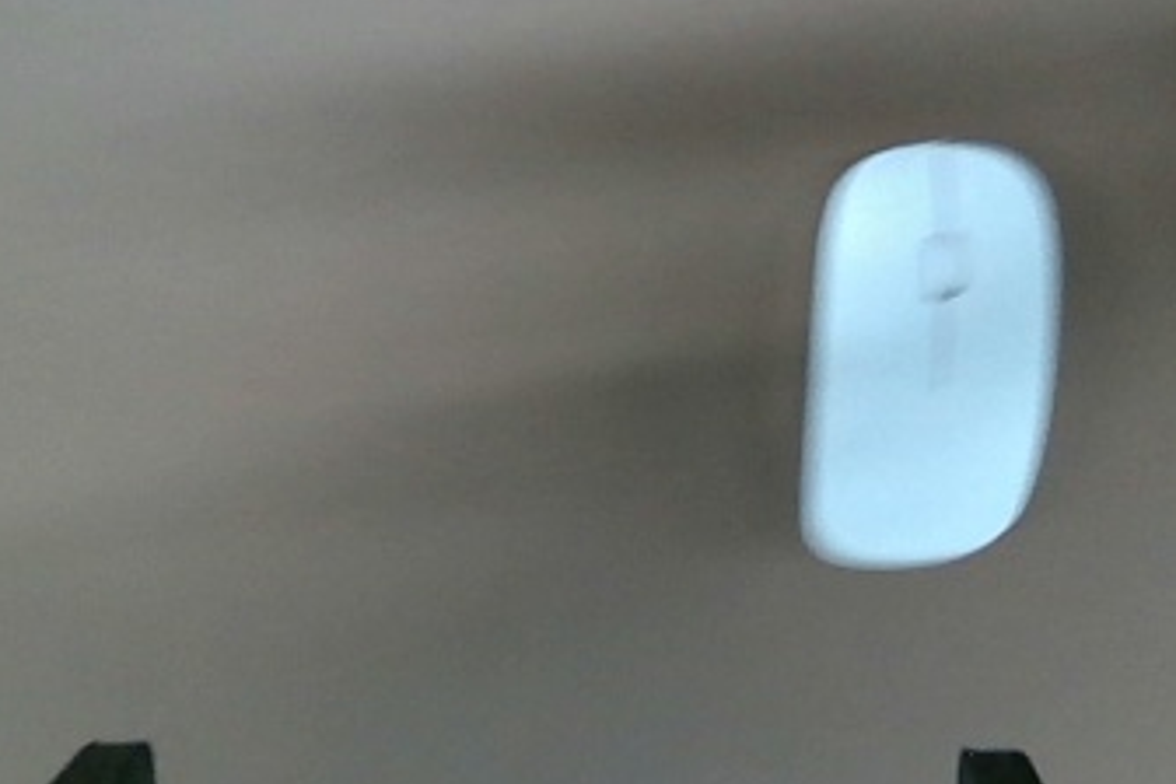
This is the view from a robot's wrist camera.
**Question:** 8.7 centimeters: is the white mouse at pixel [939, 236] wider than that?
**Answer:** Nope.

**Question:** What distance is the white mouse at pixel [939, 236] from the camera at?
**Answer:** 13.0 inches.

